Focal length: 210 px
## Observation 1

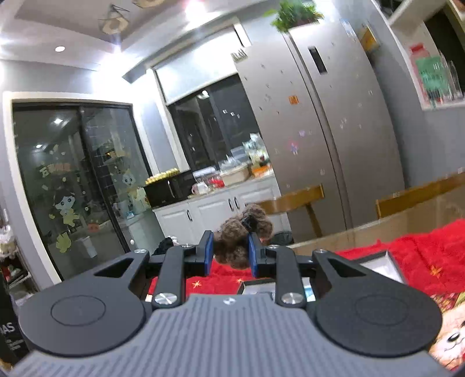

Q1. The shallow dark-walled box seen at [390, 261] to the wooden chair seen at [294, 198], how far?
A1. about 0.82 metres

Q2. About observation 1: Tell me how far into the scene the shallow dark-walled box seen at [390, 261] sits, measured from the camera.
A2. about 0.31 metres

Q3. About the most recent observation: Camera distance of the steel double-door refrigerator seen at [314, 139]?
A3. about 1.34 metres

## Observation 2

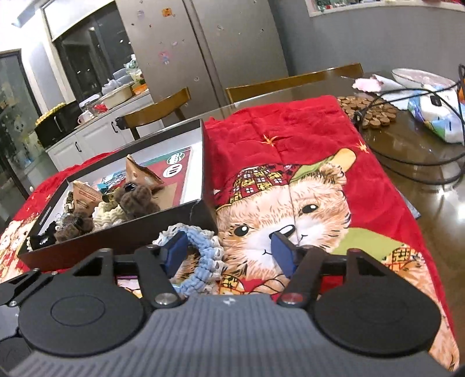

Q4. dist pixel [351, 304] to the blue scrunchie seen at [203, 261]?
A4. about 0.11 metres

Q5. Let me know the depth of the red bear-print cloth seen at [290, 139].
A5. about 0.28 metres

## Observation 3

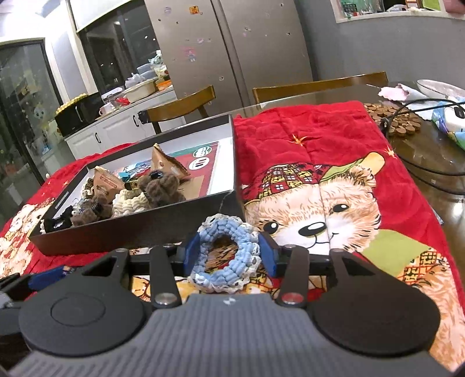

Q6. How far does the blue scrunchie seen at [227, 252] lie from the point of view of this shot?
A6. about 0.17 metres

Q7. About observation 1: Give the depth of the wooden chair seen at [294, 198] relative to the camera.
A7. about 1.13 metres

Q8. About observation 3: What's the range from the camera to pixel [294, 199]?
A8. about 0.19 metres

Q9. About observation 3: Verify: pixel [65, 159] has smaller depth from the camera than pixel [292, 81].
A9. nope

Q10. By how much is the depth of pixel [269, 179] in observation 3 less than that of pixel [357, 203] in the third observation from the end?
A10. 1.09 metres

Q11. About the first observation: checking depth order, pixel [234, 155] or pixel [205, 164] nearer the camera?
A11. pixel [234, 155]

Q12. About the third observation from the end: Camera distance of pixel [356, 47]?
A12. about 1.09 metres

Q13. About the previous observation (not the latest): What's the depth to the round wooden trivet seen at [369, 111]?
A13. about 0.31 metres

